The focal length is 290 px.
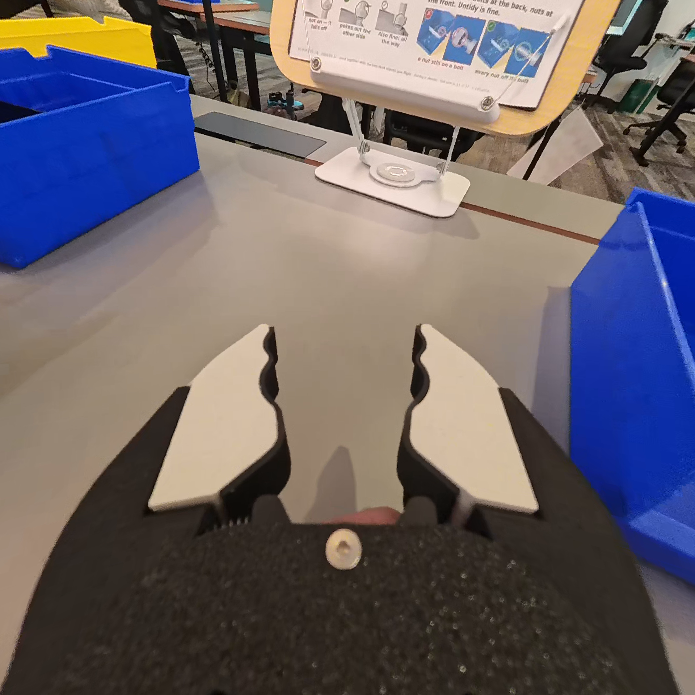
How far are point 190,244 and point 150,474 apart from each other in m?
0.316

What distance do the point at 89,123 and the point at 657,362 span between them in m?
0.479

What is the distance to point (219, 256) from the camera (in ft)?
1.020

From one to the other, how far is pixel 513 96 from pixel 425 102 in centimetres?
8.8

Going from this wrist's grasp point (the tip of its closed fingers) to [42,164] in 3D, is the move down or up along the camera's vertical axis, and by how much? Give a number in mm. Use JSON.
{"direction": "up", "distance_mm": 149}

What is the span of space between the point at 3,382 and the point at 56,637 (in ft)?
0.830

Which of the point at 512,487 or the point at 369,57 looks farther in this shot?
the point at 369,57

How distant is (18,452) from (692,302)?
572 mm

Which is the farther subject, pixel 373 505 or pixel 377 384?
pixel 377 384

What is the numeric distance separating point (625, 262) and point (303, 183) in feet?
1.294

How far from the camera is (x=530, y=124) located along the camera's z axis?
0.995 feet

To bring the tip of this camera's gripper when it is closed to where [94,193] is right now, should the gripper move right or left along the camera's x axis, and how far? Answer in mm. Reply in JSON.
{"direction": "left", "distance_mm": 261}

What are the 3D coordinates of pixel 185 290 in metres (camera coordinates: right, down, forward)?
(-0.153, -0.054, 0.275)

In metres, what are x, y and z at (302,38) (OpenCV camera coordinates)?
(-0.052, -0.353, 0.333)

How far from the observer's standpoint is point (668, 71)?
4116 mm

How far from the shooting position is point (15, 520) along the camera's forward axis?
6.14 inches

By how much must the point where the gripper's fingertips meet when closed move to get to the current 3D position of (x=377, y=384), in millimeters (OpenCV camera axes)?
(24, 39, 88)

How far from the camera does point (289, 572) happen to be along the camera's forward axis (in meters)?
0.046

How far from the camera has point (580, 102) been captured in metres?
4.425

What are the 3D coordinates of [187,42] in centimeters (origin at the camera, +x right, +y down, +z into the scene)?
(-191.3, -363.7, 348.2)

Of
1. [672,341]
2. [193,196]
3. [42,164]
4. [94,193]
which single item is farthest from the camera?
[193,196]

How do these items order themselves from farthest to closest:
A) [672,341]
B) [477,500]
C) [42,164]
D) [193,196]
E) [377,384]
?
[193,196]
[42,164]
[377,384]
[672,341]
[477,500]

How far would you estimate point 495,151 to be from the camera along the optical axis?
2.822m

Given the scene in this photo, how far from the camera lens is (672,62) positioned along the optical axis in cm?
405.4

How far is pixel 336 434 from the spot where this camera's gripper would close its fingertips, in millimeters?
92

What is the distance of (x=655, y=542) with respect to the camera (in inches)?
5.38

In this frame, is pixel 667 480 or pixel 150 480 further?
pixel 667 480
